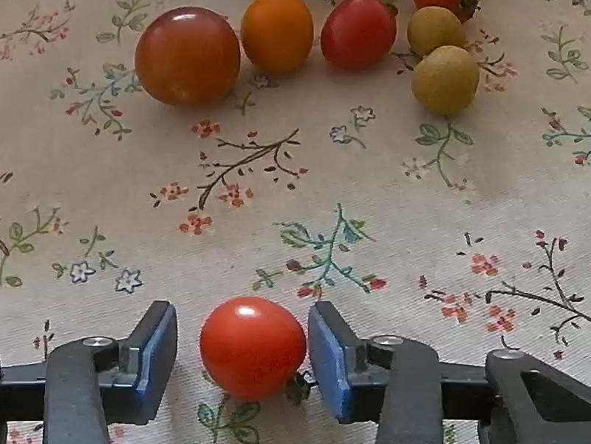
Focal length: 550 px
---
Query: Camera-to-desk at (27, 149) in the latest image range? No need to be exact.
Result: Somewhere near 23cm.
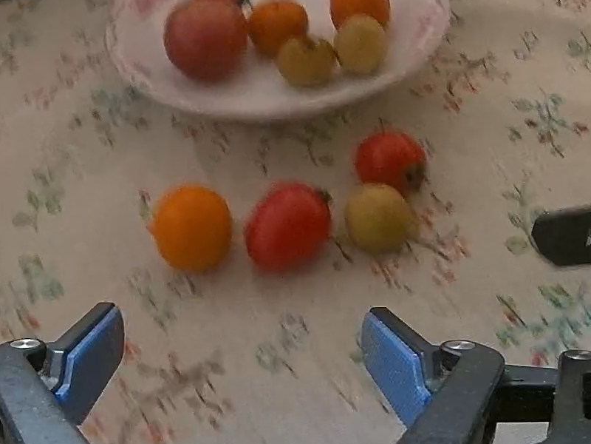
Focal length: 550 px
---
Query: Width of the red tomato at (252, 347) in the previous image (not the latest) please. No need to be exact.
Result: It measures about 3cm.
